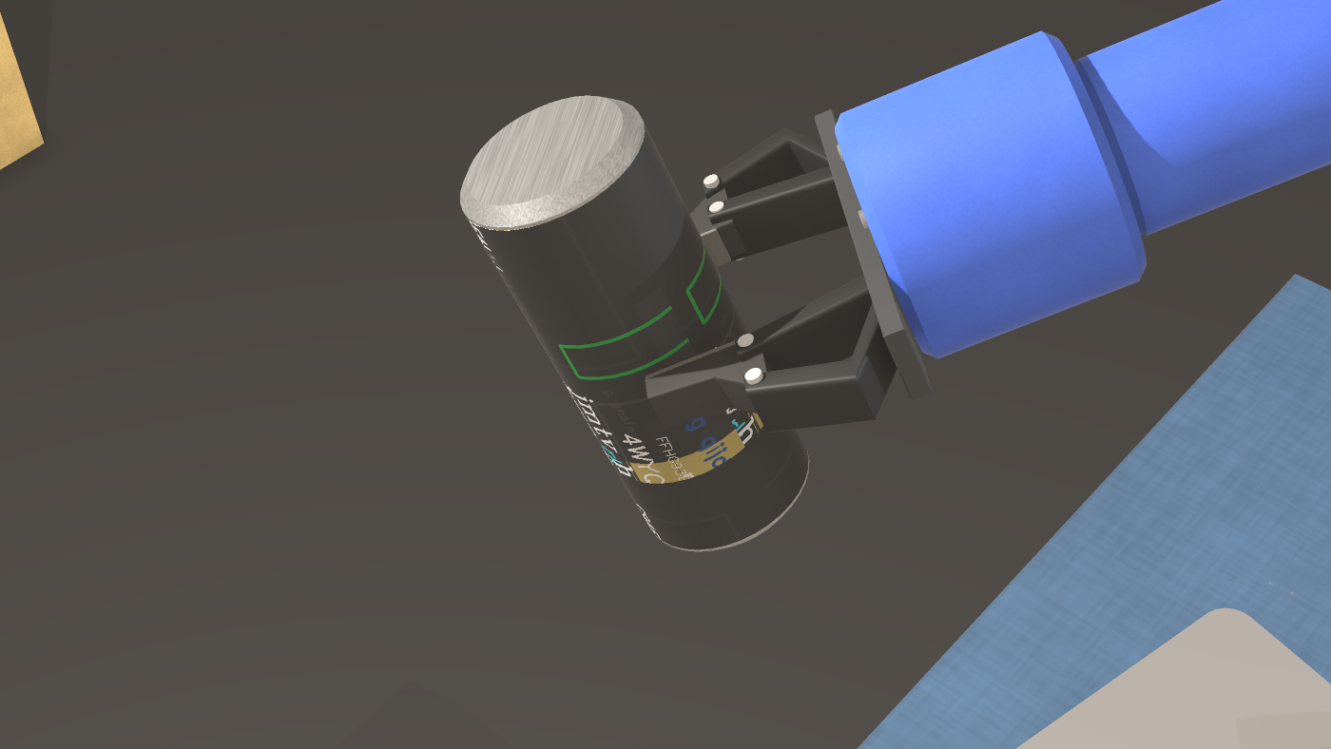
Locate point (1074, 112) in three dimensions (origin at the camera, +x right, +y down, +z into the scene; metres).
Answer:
(0.104, -0.066, 0.484)

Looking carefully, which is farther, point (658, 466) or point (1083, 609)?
point (1083, 609)

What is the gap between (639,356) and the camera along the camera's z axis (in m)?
0.511

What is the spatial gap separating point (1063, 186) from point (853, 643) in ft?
3.858

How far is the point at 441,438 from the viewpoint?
5.908 ft

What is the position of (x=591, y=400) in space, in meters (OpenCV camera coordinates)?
(-0.020, 0.007, 0.528)

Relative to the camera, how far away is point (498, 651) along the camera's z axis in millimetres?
1630

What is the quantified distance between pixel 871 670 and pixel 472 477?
1.363ft

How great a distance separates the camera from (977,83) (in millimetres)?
499

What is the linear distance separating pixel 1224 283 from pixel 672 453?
4.908 feet

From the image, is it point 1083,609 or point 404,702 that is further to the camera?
point 404,702

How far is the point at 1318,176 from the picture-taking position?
2.026 m

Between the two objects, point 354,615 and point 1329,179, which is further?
point 1329,179

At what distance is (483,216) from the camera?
1.616ft

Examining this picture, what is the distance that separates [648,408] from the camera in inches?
20.57

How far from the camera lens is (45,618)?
1.667 meters

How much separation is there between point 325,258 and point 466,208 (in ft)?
4.957
